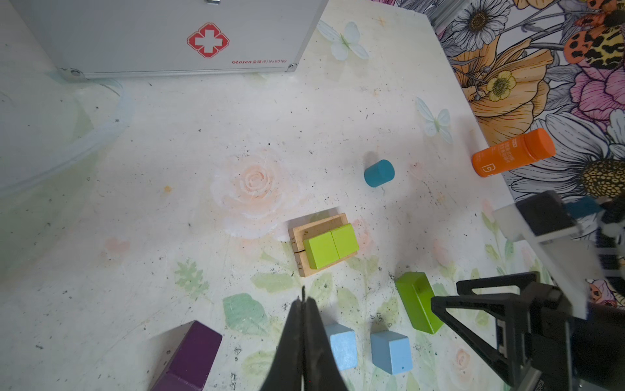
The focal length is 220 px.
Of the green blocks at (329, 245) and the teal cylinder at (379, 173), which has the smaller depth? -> the green blocks
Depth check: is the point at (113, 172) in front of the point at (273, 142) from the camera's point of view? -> yes
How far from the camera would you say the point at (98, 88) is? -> 0.215 m
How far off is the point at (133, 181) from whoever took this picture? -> 0.205 m
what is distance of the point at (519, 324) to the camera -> 0.174 m
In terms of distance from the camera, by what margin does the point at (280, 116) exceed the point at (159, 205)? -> 0.085 m
